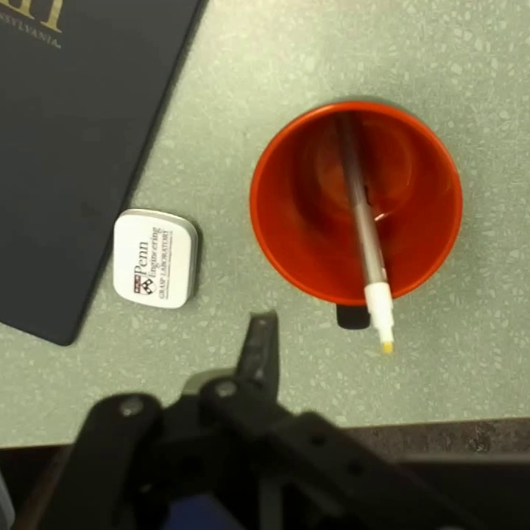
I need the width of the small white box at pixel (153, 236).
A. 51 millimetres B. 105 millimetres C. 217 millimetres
A

